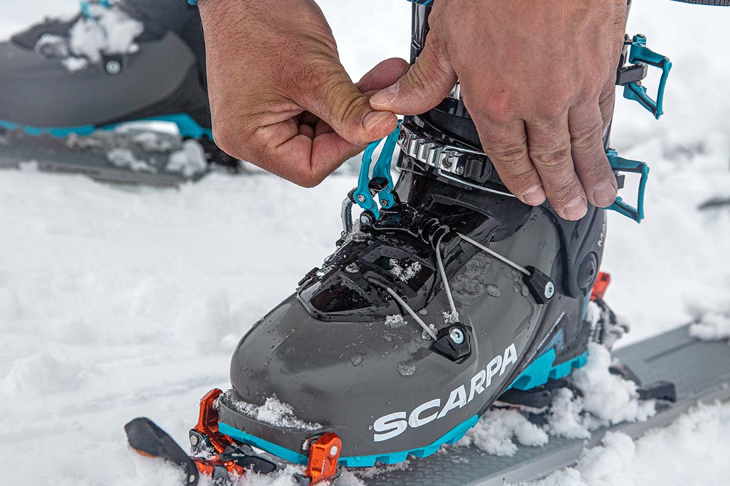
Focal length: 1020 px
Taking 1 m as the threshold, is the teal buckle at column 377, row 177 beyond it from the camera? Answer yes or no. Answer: no
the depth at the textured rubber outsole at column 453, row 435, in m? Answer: around 0.616 m
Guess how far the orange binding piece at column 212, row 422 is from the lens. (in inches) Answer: around 23.3 in
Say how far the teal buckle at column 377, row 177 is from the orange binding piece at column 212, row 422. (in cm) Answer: around 18.5 cm
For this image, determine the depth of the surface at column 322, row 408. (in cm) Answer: around 56.1 cm
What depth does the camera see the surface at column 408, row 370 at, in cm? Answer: around 57.8 cm
